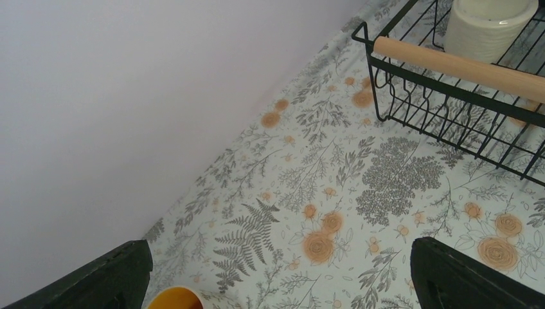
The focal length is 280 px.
- the handle depth: 23 cm.
- sideways offset of the mug at (177, 297) from fingertips: 12 cm left.
- TCP correction for the handle: 20 cm right, 3 cm up.
- remaining stroke from fingertips to the mug at (177, 297): 15 cm.
- wrist image vertical delta from the tool axis to the mug at (177, 297): 22 cm down.
